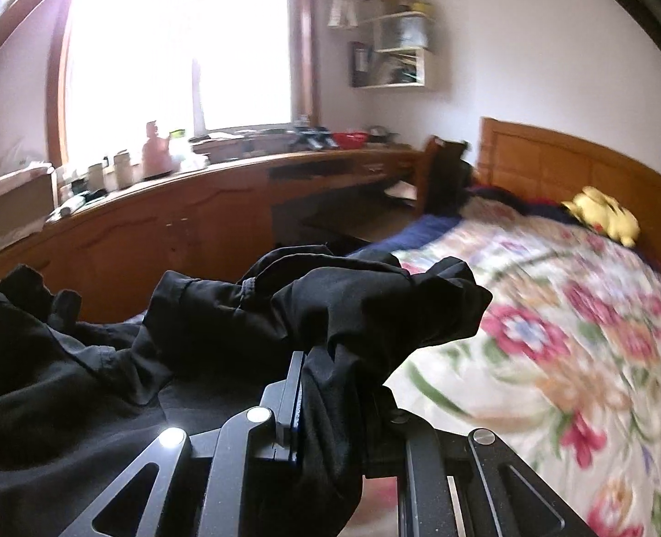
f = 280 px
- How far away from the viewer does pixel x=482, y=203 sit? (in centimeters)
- 115.3 centimeters
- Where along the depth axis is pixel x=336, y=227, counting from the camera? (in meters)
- 1.136 meters
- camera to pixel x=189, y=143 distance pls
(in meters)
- 1.158 meters
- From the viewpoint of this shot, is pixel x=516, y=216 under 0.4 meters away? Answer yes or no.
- no
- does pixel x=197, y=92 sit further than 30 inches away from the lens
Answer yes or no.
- yes
